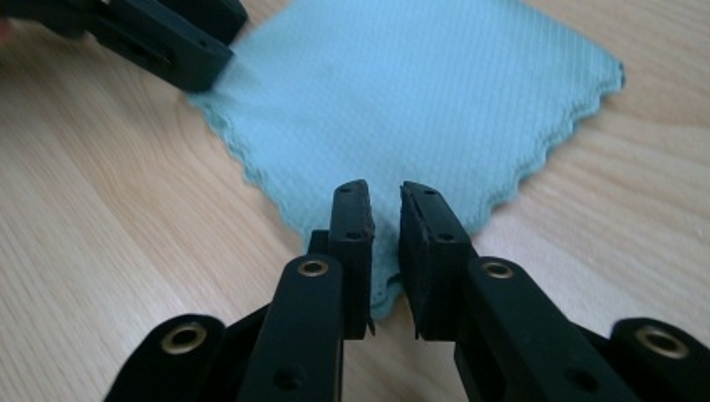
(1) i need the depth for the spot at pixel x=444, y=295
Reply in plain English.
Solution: The z-distance from the camera to the spot at pixel x=444, y=295 is 7.2 cm.
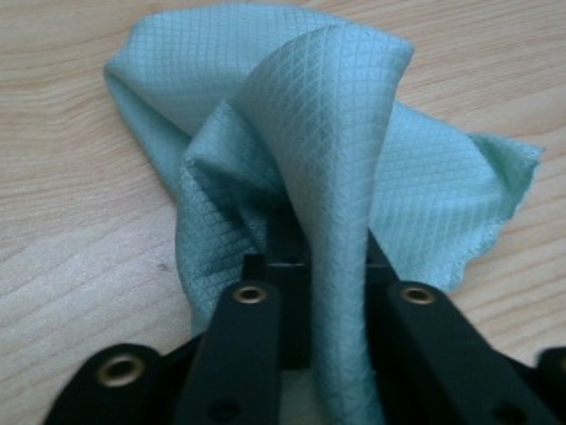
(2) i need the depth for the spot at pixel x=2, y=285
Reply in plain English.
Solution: The z-distance from the camera to the spot at pixel x=2, y=285 is 10.7 cm.
